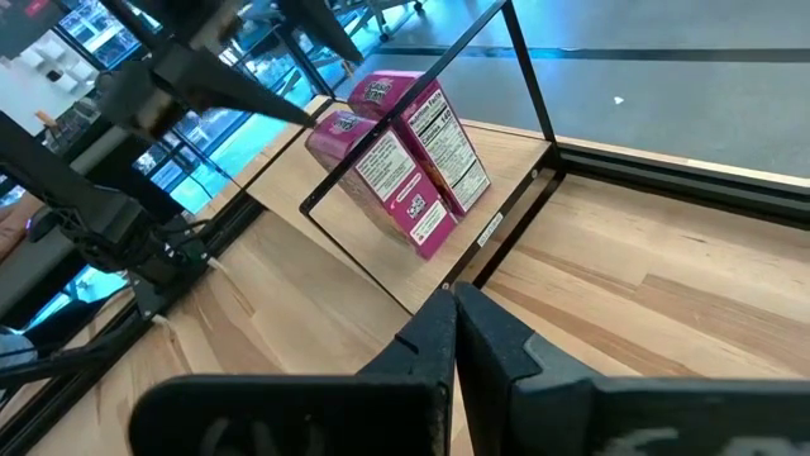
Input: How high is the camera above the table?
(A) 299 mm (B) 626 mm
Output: A
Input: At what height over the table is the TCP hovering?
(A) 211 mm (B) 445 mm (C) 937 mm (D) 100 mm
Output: A
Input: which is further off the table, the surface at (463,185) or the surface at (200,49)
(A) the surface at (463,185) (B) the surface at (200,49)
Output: B
